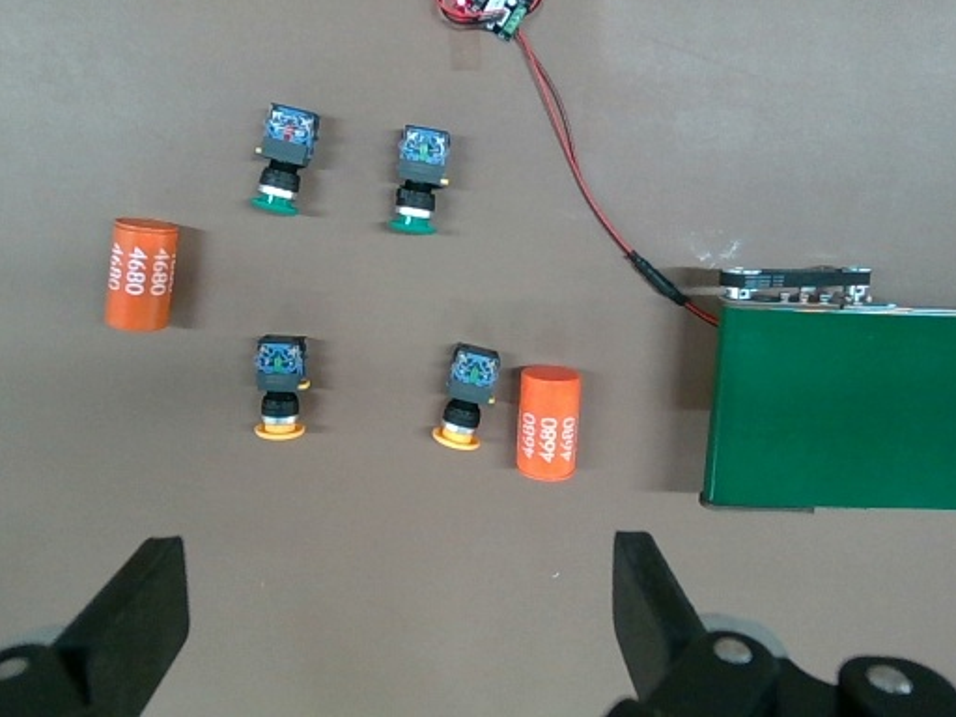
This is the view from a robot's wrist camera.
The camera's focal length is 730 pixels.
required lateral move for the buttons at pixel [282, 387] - Left.
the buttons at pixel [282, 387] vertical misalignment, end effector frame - 5.8 cm down.
